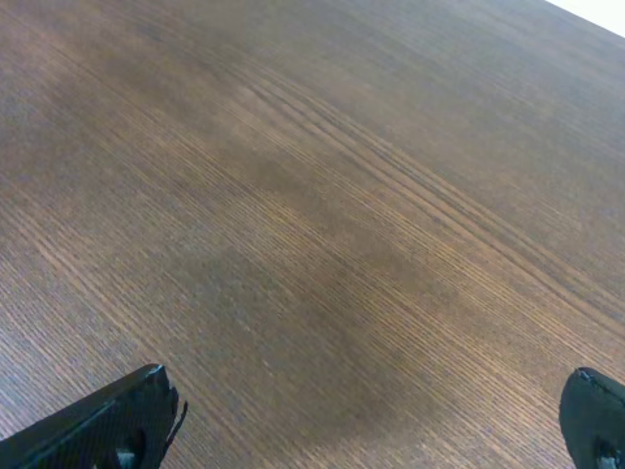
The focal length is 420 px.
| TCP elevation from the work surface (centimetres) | 11.1 |
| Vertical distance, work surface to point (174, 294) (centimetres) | 0.0 |
